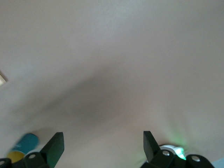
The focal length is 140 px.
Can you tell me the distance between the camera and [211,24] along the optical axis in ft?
1.558

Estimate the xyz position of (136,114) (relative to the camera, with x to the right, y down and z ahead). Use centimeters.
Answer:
(10.3, 12.9, 58.0)

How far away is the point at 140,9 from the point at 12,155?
698 mm

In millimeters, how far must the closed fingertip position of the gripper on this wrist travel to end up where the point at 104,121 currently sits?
429

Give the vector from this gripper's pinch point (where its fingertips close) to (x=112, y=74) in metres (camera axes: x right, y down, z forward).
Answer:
(0.011, -0.096, 0.351)

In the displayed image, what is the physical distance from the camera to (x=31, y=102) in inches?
20.92

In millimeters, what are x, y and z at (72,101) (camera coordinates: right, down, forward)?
(-161, 67, 541)

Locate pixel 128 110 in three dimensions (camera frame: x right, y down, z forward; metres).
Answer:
(0.066, 0.107, 0.570)

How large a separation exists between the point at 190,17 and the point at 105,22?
0.957 ft

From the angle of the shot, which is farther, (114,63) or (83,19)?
(114,63)

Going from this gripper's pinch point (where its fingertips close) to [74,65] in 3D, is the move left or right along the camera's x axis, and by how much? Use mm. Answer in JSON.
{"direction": "left", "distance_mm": 128}

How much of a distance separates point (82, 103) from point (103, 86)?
0.112m

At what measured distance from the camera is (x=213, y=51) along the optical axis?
50.8cm

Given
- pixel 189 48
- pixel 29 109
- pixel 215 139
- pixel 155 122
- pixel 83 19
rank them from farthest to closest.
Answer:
1. pixel 215 139
2. pixel 155 122
3. pixel 29 109
4. pixel 189 48
5. pixel 83 19

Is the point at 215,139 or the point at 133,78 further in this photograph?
the point at 215,139

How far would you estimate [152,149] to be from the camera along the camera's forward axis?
11.4 cm

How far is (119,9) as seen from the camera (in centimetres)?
44.2

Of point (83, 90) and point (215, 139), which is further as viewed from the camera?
point (215, 139)

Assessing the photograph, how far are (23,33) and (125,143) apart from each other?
1.968ft

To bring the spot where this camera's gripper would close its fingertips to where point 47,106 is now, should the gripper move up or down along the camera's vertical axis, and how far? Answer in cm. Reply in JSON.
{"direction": "down", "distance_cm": 2.9}

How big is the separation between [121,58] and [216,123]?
0.539 meters

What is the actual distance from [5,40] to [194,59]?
26.71 inches

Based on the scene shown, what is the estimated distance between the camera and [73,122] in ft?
1.884

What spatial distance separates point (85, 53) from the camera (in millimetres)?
482

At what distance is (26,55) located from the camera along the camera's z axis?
0.471 m

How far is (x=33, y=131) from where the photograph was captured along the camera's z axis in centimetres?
57.8

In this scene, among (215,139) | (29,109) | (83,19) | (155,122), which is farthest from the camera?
(215,139)
